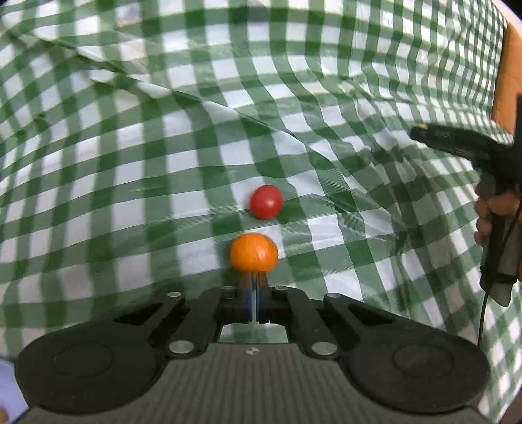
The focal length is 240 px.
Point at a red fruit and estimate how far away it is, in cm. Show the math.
Position in the image: (267, 198)
Opposite edges: (266, 185), (266, 219)
Span in pixels = 219 - 185 = 34 px
Actual span ≈ 3.1 cm
Depth = focal length * actual span / span in pixels = 240 * 3.1 / 34 = 21.9 cm
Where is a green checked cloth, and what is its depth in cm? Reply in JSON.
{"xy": [144, 118], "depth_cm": 26.0}
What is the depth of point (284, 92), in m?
0.30
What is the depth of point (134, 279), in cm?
18.5
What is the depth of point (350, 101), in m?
0.31
